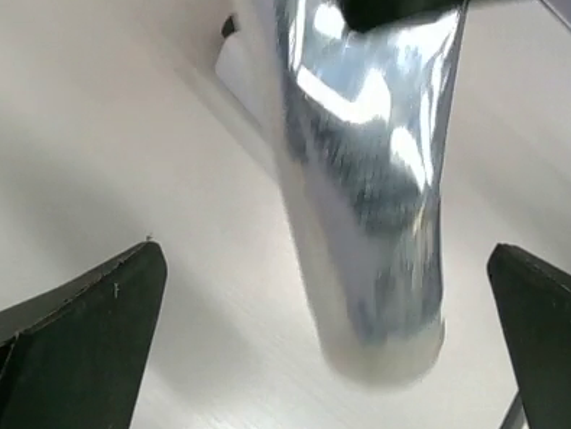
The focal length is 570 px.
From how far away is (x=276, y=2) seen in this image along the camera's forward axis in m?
0.140

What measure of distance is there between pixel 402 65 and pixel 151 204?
24.9 centimetres

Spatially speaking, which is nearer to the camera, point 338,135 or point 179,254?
point 338,135

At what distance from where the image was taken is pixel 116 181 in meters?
0.365

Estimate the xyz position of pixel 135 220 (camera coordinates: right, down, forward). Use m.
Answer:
(-0.093, 0.003, 0.360)

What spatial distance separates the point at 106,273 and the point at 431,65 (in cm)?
9.8

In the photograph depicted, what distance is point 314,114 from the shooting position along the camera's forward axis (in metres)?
0.153

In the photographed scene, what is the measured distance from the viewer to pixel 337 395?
36.4cm

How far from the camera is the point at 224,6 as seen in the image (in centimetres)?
44.2

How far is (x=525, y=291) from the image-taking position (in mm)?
124

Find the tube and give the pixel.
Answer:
(365,168)

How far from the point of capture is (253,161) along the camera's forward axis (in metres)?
0.403

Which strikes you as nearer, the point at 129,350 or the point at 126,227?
the point at 129,350

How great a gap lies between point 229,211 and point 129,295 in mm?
256

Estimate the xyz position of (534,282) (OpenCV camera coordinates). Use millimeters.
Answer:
(54, 15, 119)

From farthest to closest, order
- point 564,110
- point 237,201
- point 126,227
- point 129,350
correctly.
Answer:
1. point 564,110
2. point 237,201
3. point 126,227
4. point 129,350

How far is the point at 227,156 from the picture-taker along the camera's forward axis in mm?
397

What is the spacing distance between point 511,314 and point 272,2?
3.85 inches
